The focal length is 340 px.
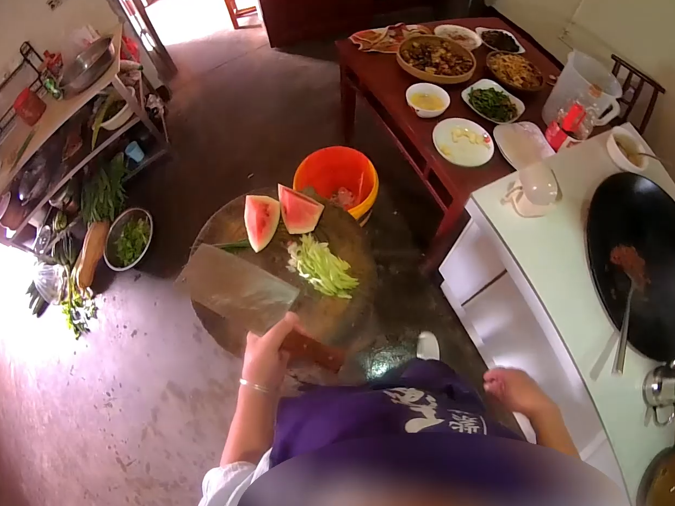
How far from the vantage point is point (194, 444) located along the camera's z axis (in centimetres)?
130.5

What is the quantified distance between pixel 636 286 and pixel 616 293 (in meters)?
0.078

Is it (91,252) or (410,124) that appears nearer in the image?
(410,124)

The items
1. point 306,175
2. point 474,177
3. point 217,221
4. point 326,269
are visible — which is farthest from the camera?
point 306,175

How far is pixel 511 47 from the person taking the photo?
1.015 metres

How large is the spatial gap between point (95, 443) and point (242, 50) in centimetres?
278.7

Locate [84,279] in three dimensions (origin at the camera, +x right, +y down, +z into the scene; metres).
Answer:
(-1.519, 0.097, 1.576)

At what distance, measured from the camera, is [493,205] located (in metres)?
0.688

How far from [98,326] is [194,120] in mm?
1310

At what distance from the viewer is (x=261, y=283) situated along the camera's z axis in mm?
512

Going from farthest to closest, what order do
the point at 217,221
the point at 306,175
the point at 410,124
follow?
the point at 306,175, the point at 410,124, the point at 217,221

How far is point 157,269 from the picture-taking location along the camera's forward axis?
1.599 meters

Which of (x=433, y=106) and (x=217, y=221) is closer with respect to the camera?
(x=217, y=221)

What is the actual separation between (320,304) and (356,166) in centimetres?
71.0

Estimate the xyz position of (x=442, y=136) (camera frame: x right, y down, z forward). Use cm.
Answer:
(29.1, -34.1, 88.6)

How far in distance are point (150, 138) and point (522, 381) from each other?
198.1 cm

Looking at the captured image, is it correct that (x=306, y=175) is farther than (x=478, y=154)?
Yes

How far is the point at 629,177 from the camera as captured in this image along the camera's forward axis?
2.221 ft

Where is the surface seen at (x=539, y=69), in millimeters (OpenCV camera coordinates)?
(756, -759, 991)

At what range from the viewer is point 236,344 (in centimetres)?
62.2

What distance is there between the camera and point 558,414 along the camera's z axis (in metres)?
0.385

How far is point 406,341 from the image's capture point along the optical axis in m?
1.398

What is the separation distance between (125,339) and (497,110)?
6.367ft
